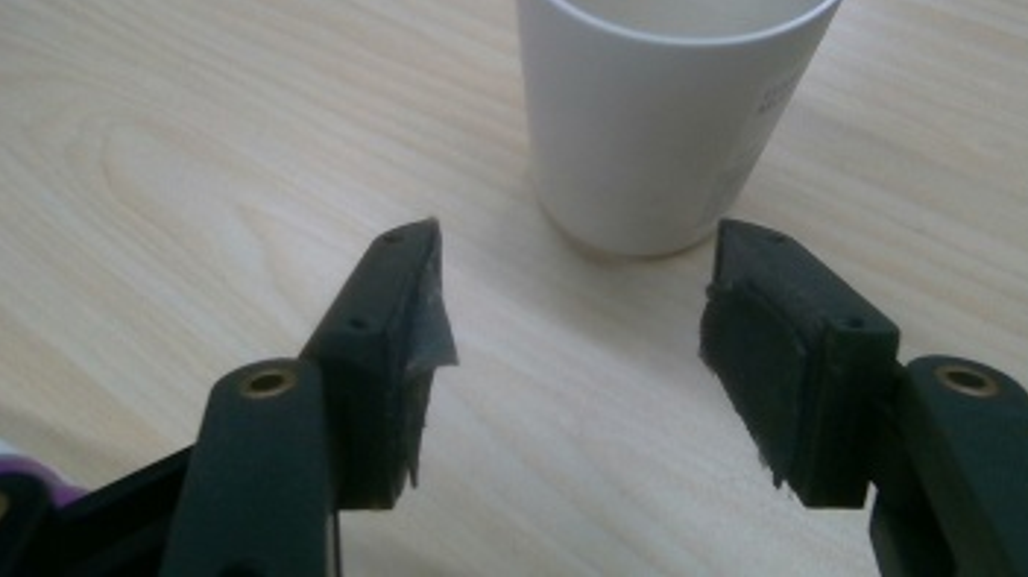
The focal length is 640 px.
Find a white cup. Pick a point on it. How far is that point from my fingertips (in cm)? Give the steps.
Where the fingertips would meet: at (571, 263), depth ≈ 11.2 cm
White cup: at (686, 62), depth ≈ 12.6 cm
Ahead = object depth - fingertip depth = 12.6 - 11.2 = 1.4 cm
Right of the fingertips ≈ 2.4 cm
Down from the fingertips ≈ -3.9 cm
Total distance = √(ahead² + right² + down²) = √(1.4² + 2.4² + (-3.9)²) = 4.8 cm
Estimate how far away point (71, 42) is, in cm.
27.0
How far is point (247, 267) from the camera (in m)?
0.213
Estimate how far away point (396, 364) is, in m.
0.071
